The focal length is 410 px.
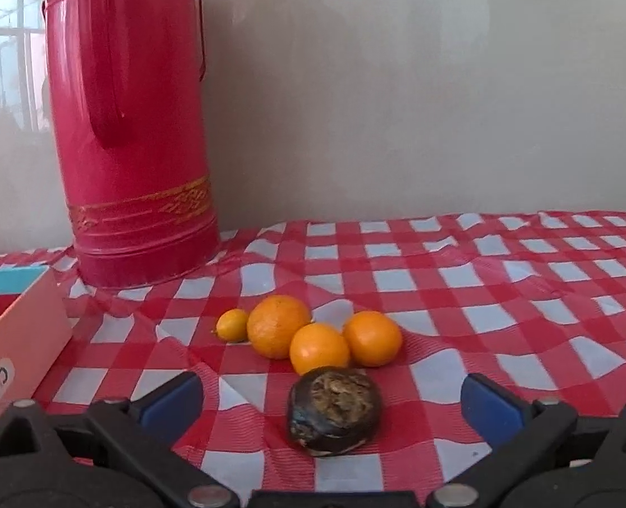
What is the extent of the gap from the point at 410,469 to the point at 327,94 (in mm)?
378

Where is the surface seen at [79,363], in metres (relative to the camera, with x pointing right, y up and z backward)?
(-0.159, -0.071, -0.244)

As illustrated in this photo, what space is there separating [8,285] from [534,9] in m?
0.595

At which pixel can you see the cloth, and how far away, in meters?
(540, 301), 0.277 meters

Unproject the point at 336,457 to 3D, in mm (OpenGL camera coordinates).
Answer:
(10, -91, -171)

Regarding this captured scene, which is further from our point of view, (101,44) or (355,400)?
(101,44)

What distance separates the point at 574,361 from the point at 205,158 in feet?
1.121

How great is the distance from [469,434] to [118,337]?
23.6 centimetres

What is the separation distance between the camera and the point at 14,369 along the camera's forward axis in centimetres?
19.4

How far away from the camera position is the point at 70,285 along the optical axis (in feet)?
1.128

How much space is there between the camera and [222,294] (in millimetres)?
322

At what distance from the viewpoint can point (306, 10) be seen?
1.292 ft

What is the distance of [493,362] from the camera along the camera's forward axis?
21.7cm

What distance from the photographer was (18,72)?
39.7 centimetres

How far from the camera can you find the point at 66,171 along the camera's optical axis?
1.034ft

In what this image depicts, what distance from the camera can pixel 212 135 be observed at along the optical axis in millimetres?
443

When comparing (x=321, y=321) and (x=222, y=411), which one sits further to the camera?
(x=321, y=321)

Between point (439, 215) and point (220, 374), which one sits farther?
point (439, 215)
